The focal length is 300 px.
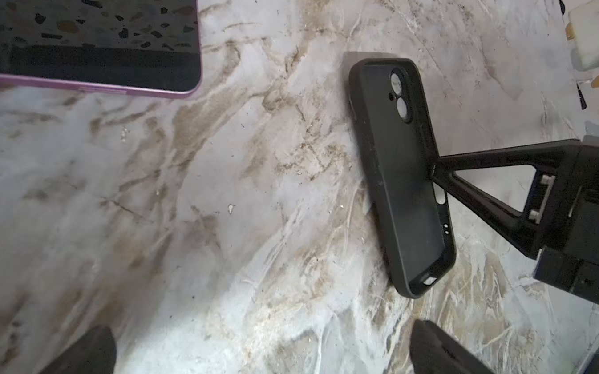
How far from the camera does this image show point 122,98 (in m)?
0.123

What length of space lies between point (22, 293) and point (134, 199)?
0.049m

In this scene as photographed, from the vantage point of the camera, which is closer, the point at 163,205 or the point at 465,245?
the point at 163,205

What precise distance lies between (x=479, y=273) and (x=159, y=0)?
1.016 feet

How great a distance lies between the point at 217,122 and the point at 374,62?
0.124 metres

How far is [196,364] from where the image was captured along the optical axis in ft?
0.445

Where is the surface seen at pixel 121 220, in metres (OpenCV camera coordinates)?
(-0.076, 0.013, 0.120)

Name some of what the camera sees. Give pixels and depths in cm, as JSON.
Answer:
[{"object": "phone case", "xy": [399, 169], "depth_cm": 22.4}]

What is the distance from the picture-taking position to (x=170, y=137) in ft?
0.441

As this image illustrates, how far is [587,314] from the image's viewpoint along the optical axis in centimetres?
43.1

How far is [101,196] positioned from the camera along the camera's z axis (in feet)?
0.381

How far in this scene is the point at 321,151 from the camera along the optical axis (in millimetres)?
189

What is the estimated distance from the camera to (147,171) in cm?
12.8

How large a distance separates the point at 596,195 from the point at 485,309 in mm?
149

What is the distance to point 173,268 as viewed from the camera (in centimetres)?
13.2

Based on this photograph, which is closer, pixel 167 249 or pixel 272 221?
pixel 167 249

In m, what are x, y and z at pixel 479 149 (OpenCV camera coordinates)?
(0.168, -0.035, 0.307)

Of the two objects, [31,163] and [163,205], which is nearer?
[31,163]
